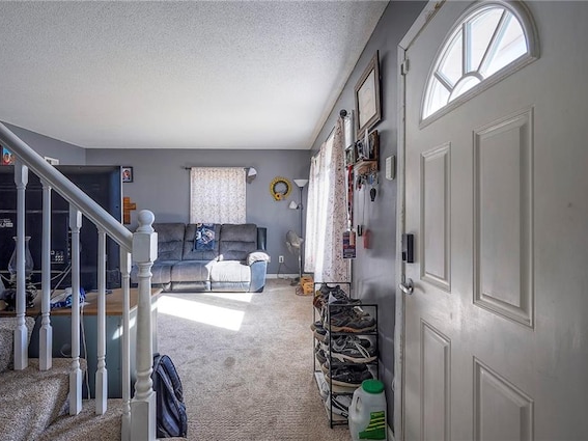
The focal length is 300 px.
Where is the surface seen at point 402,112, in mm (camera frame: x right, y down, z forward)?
(537, -533, 1510)

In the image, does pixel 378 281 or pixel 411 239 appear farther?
pixel 378 281

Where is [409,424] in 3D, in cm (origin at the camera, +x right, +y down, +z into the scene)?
(54, 95, 143)

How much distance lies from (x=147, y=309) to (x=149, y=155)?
547 centimetres

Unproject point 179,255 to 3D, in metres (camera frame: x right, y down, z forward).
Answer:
(-2.01, 0.62, 5.29)

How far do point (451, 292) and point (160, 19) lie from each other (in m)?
2.22

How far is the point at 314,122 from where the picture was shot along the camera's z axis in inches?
164

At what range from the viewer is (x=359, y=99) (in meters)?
2.26

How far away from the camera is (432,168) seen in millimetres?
1243

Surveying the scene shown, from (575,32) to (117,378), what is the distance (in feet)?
7.19

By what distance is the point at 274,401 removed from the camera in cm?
202

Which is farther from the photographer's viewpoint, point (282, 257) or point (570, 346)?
point (282, 257)

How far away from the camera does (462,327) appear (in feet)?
3.43

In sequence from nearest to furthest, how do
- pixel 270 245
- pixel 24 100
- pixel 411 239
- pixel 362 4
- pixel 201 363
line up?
pixel 411 239 → pixel 362 4 → pixel 201 363 → pixel 24 100 → pixel 270 245

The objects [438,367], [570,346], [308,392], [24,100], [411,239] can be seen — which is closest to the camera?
[570,346]

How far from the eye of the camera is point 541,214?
2.45 ft

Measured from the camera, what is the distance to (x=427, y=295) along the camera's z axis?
1.29 m

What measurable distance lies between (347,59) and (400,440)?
2534 mm

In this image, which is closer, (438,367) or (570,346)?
(570,346)

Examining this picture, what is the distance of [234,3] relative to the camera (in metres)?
1.75

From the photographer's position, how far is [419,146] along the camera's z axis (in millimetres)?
1359

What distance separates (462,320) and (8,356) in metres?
1.80

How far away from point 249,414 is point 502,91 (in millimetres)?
2071
